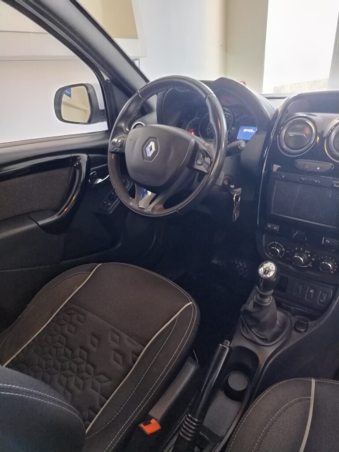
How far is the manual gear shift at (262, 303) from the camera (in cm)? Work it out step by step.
Opposite edges: (261, 263), (280, 340)
Real size ≈ 19.7 cm
Size in the image = sqrt((280 - 261)^2 + (340 - 263)^2) = 79 px
Focal length ≈ 310 px
Depth = focal length * real size / size in the image = 310 * 19.7 / 79 = 77.3 cm
